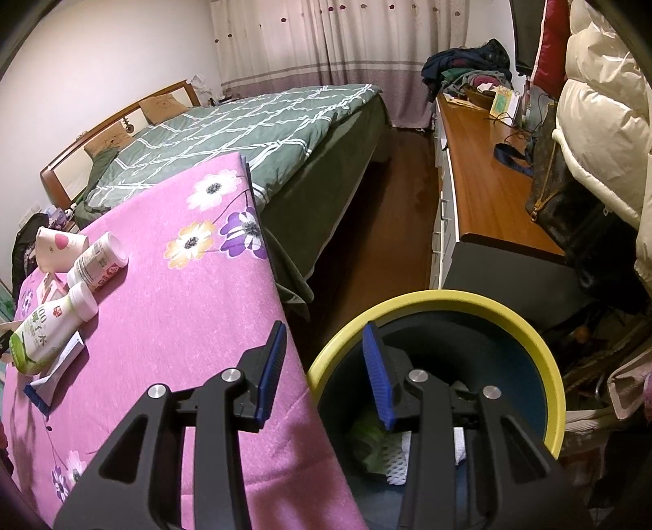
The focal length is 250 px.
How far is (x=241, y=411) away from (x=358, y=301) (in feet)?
3.374

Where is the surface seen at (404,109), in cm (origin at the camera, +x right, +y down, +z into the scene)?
(84.1, -163.2, 213.4)

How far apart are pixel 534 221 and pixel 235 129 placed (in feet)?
4.458

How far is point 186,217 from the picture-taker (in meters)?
0.258

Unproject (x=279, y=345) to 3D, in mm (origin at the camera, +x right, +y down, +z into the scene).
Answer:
(-19, 34, 102)

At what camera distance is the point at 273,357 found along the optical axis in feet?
0.301

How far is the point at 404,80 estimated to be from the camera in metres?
1.913

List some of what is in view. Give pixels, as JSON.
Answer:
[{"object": "yellow-rimmed bin", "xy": [542, 355]}]

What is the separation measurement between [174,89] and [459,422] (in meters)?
3.187

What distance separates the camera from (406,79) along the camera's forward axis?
6.206 ft

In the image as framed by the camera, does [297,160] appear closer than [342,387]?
No

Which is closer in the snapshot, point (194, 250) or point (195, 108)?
point (194, 250)

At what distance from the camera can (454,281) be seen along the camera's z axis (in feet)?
1.715

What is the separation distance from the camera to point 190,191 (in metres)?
0.287

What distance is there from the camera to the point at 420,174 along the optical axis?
172.2 centimetres

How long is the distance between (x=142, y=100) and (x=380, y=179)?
97.52 inches

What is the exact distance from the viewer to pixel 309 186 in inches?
30.77

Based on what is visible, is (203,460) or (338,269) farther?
(338,269)
